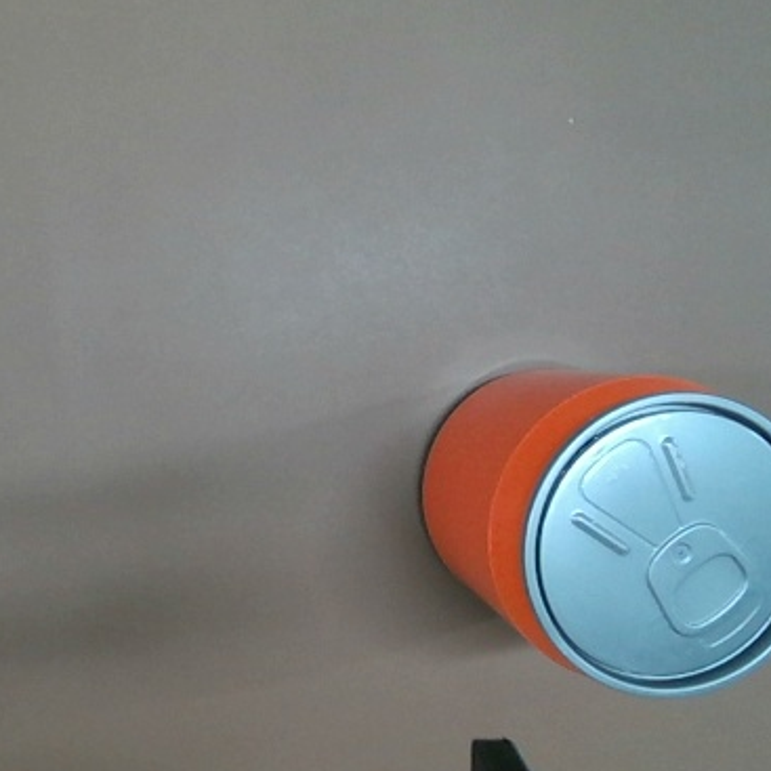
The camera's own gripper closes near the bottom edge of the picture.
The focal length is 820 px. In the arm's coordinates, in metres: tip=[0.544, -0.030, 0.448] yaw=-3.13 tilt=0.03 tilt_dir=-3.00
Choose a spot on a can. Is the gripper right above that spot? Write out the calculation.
Can: pixel (633, 517)
Going straight down, the gripper lands at: (246, 469)
Gap right in the image: about 0.206 m
Gap up in the image: about -0.005 m
Image right, in the arm's axes = (cos(yaw), sin(yaw)) = (cos(-3.13), sin(-3.13)) = (-1.000, -0.012)
Image up, in the arm's axes = (-sin(yaw), cos(yaw)) = (0.012, -1.000)
Move = gap right * image right + gap up * image up = 0.206 * (-1.000, -0.012) + (-0.005) * (0.012, -1.000) = (-0.206, 0.003) m
Goal = tip + move = (0.544, -0.030) + (-0.206, 0.003) = (0.338, -0.027) m
Length of the move = sqrt((-0.206)^2 + 0.003^2) = 0.206 m
Lined up (within 0.02 m)? 0.206 >= 0.02, so no
